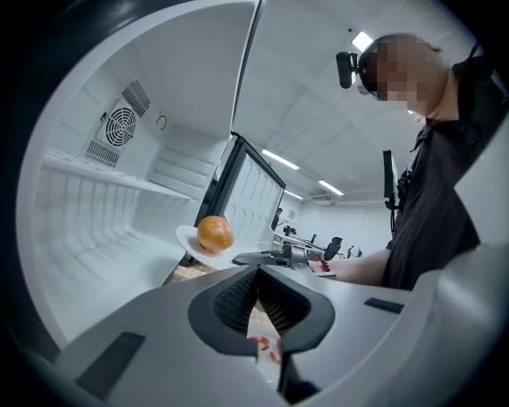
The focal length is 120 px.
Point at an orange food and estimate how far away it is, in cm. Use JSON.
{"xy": [215, 229], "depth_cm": 21.1}
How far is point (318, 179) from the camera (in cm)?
458.2
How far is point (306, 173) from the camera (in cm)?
454.7
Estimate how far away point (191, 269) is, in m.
0.341
